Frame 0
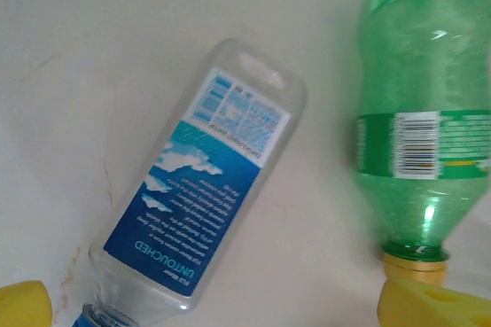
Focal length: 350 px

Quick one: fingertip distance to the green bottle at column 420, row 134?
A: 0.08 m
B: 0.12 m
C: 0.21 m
B
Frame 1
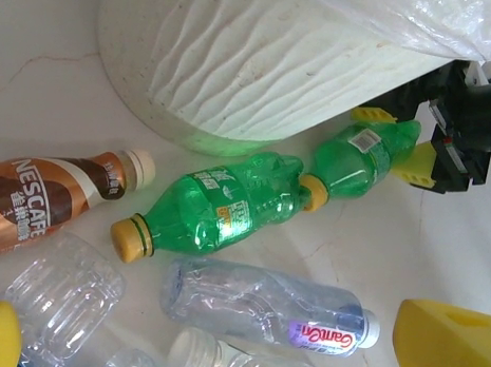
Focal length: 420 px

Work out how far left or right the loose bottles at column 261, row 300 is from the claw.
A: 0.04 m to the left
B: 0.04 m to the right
B
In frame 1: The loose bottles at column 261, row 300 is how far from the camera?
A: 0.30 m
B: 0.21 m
A
